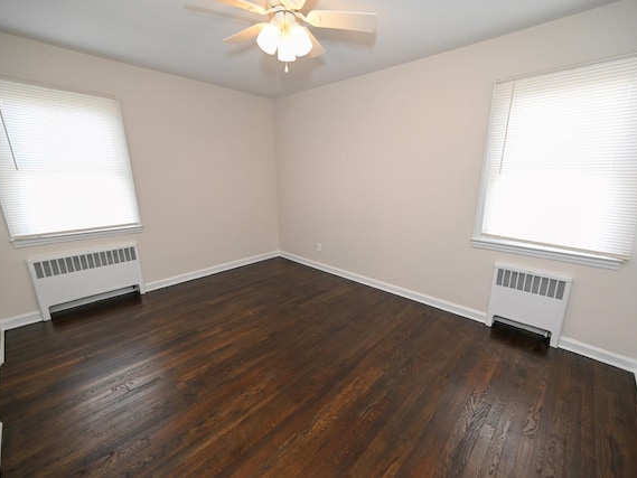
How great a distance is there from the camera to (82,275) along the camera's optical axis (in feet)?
9.67

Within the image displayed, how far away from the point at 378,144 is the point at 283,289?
207 centimetres

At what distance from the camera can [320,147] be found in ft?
12.1

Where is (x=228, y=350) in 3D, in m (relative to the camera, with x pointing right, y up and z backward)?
(-0.73, -0.92, -2.29)

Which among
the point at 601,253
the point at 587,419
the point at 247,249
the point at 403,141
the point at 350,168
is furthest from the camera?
the point at 247,249

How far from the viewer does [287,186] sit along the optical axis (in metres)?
4.36

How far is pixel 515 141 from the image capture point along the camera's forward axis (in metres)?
2.17

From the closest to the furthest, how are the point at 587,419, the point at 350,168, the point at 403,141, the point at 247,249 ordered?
the point at 587,419, the point at 403,141, the point at 350,168, the point at 247,249

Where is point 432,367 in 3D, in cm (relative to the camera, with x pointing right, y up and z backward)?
(87, -97, -203)

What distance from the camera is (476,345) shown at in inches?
89.0

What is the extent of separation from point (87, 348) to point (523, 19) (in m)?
4.21

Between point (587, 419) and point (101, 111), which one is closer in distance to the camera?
point (587, 419)

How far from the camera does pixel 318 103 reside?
358 centimetres

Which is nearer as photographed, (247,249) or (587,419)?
(587,419)

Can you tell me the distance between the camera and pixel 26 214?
266cm

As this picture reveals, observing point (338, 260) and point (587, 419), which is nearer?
point (587, 419)

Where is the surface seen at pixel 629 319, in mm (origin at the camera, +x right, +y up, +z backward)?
(2280, -589, -1891)

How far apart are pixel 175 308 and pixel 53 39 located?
8.58 ft

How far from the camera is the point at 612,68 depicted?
173 cm

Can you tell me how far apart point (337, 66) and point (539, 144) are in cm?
201

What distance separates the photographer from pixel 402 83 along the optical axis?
275cm

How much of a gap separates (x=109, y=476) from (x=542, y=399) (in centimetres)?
249

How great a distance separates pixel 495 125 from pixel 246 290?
311 cm
